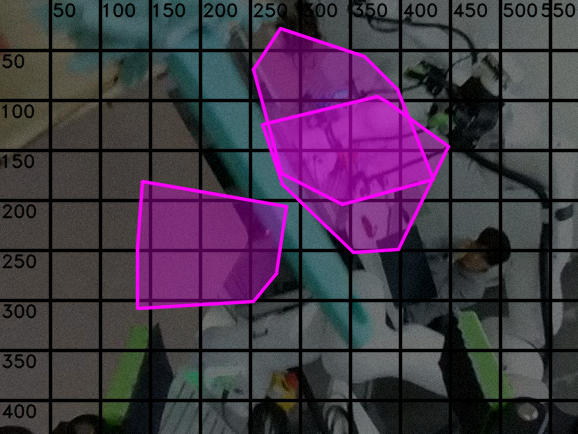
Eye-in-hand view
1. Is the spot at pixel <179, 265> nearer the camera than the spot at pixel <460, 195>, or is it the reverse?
spot at pixel <179, 265>
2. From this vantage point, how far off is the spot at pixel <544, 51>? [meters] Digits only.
2.94
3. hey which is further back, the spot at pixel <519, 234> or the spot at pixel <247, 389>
spot at pixel <519, 234>
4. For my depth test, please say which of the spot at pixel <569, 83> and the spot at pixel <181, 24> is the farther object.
spot at pixel <569, 83>
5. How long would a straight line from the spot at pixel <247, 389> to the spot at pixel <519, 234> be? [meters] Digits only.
3.12
